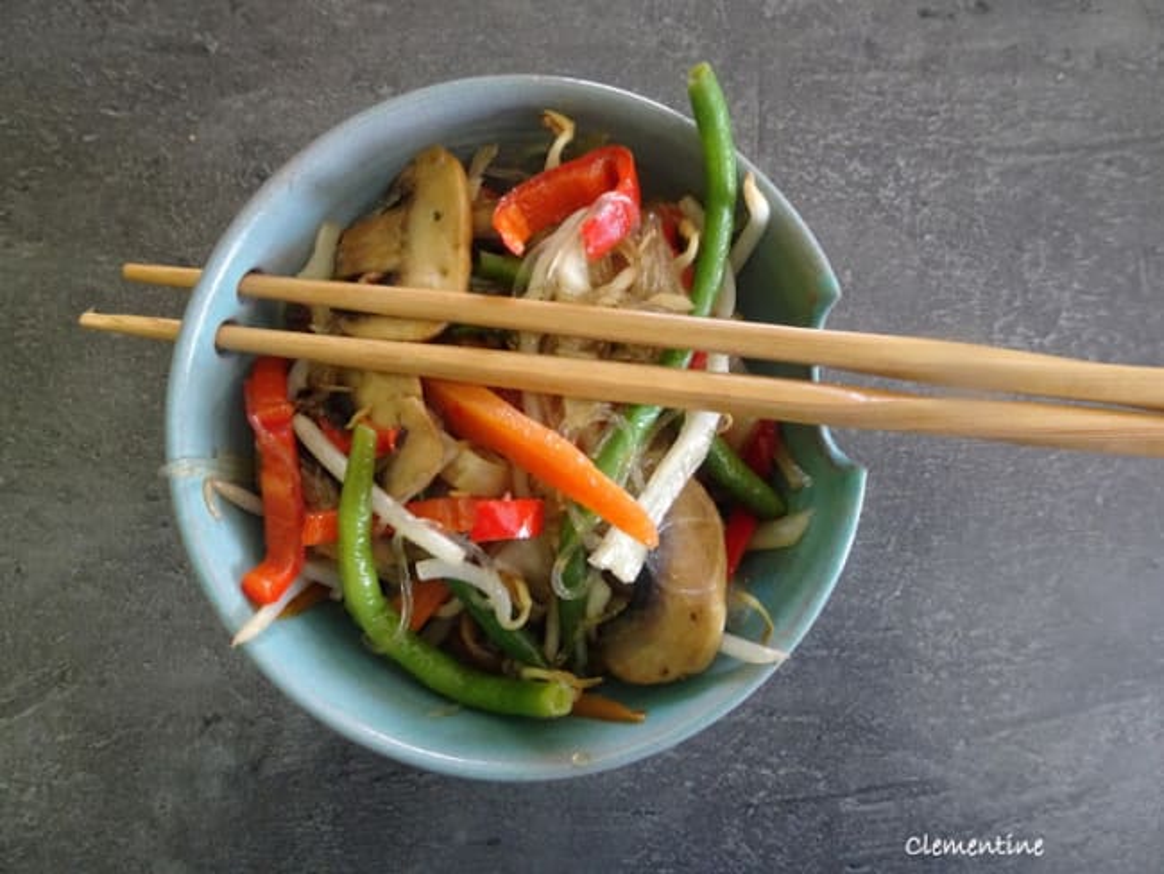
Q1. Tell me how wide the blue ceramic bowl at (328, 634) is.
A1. approximately 15.2 centimeters

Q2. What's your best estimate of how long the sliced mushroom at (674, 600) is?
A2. approximately 4.3 centimeters

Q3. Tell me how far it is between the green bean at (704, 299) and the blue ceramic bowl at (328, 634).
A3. approximately 11.3 centimeters

